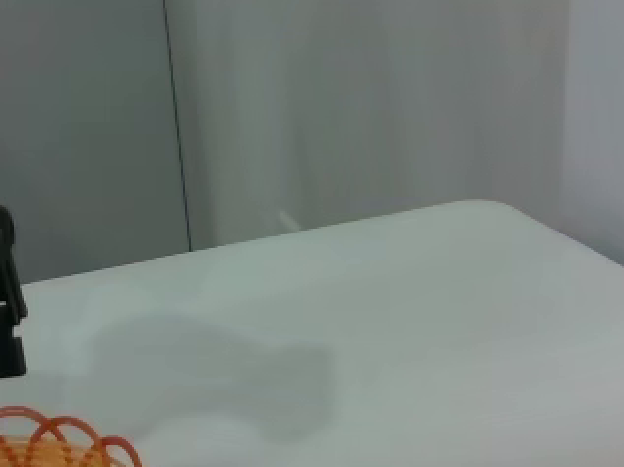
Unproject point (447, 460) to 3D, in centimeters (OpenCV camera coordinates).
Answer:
(6.6, 11.0, 58.2)

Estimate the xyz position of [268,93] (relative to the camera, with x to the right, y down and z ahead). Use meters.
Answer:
(-0.054, -0.173, 1.489)

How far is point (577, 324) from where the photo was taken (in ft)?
2.36

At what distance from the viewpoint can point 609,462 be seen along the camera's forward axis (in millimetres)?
581

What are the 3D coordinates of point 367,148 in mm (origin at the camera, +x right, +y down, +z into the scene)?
(55, -86, 1225)

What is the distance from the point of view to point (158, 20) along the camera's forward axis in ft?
6.36

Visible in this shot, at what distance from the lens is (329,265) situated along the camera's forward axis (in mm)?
813

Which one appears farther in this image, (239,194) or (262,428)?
(239,194)

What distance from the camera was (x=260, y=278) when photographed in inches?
31.24

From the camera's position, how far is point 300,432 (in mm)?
607

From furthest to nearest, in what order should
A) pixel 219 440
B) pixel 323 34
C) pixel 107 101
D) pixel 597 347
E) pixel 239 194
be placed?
pixel 107 101
pixel 239 194
pixel 323 34
pixel 597 347
pixel 219 440

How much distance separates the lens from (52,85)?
6.344ft

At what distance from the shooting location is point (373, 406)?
630 mm

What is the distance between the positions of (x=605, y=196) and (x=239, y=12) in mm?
797

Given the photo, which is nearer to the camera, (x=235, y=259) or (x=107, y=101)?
(x=235, y=259)

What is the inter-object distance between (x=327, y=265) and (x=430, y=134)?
311mm

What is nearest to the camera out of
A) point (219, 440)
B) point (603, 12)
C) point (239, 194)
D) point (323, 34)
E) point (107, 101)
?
point (219, 440)

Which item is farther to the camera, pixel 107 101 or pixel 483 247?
pixel 107 101

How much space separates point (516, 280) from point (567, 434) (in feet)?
0.62

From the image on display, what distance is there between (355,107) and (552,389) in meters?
0.64

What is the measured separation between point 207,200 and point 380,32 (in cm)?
79.1

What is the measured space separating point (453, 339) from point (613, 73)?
0.23m

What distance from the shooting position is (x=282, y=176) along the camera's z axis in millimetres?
1501
